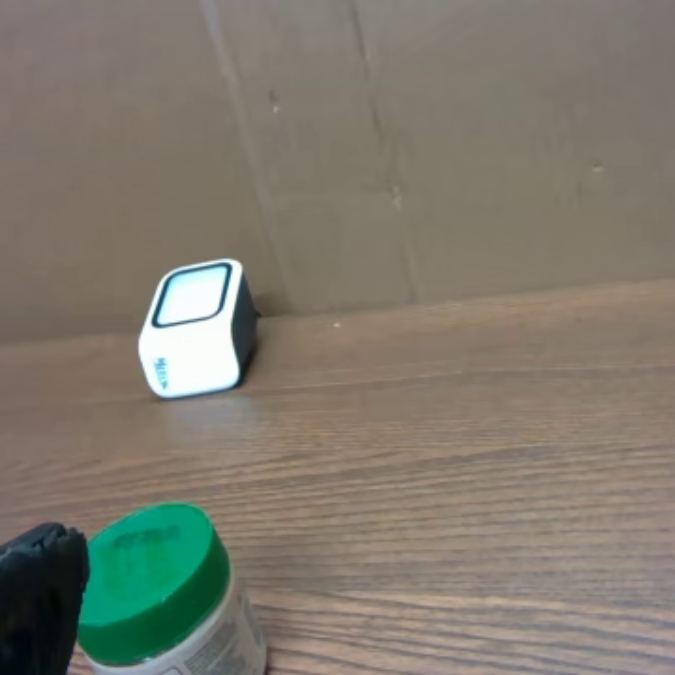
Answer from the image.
Q1. In tool terms, how much left/right and up/down until the tool tip points at the jar at (169, 625)?
A1. left by 8.8 centimeters, then down by 12.9 centimeters

Q2. i need the depth for the jar at (169, 625)
A2. 23.5 centimeters

